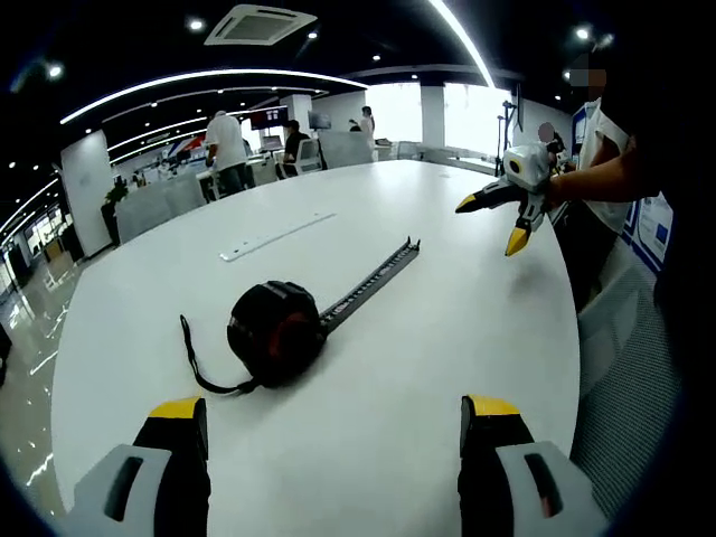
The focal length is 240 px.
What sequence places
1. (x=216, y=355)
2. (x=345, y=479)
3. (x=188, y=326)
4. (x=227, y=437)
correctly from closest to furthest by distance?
1. (x=345, y=479)
2. (x=227, y=437)
3. (x=216, y=355)
4. (x=188, y=326)

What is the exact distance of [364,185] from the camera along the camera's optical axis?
2.843 ft

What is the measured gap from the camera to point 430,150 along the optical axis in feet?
15.167

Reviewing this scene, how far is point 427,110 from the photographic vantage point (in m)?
4.507

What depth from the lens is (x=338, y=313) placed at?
27.5cm

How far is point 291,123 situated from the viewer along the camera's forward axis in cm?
302.3

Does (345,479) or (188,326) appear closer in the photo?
(345,479)

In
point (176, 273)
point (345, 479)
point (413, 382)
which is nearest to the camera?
point (345, 479)

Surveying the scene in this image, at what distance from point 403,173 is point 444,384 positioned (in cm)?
112.9

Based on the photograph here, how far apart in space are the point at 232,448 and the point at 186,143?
22.270 ft

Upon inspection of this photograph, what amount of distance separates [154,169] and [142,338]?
5.742 m

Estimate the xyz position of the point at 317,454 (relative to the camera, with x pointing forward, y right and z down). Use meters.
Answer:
(0.152, -0.022, 0.136)

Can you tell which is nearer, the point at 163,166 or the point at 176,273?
the point at 176,273

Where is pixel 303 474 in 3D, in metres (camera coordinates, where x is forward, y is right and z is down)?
(0.137, -0.031, 0.148)

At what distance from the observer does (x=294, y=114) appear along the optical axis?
5.541 metres

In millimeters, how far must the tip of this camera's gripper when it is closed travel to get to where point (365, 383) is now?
101

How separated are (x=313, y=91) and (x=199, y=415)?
7.906 m

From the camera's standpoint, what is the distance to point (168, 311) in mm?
298

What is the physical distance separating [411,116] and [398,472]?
6723 millimetres

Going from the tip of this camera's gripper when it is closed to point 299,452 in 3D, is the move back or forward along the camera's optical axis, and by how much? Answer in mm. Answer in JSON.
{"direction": "forward", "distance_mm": 38}

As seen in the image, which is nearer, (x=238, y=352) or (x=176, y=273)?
(x=238, y=352)

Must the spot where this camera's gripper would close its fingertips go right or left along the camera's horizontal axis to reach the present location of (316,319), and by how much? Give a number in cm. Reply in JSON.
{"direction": "left", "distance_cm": 3.0}

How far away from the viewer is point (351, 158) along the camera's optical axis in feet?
5.015

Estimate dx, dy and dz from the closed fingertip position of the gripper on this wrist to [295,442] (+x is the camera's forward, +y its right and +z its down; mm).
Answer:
(45, -43, 73)

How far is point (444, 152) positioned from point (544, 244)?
5272 millimetres

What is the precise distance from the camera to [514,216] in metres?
0.607

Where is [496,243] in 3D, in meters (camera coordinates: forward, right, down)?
(0.441, 0.334, -0.087)
